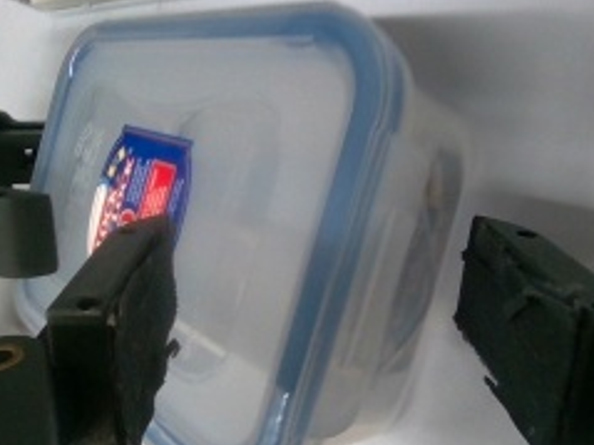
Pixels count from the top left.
How far is the surface at 498,172 from where the picture was taken? [cm]
12.3

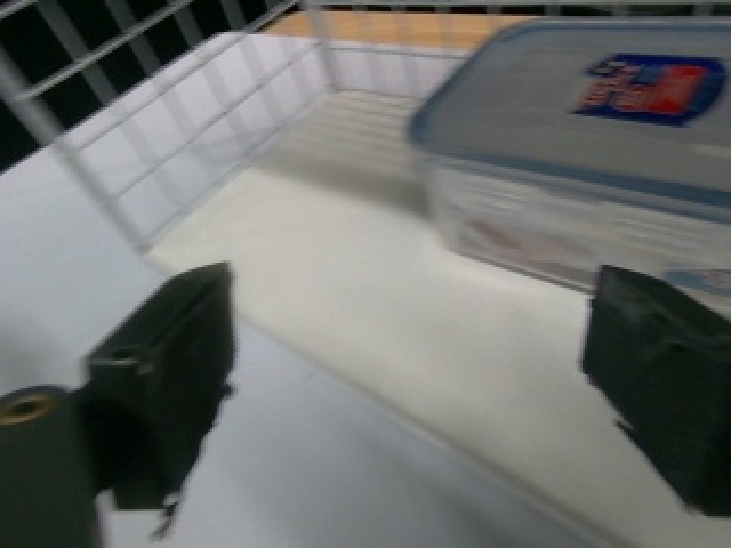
How far is the surface at 729,234 from where the picture was taken? [cm]
11.6

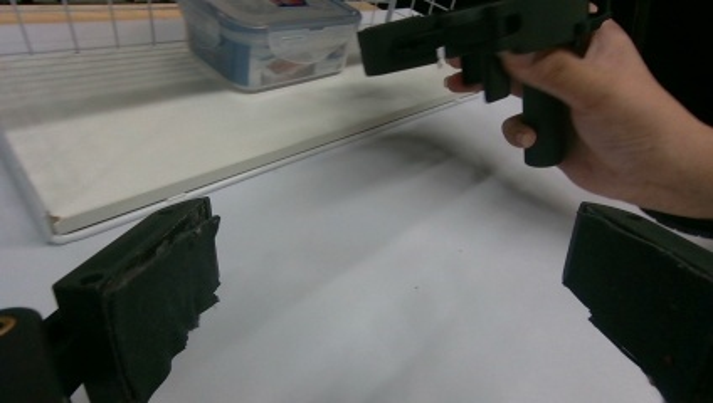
How far is the surface at 332,88 from where the picture was taken? [cm]
30.6

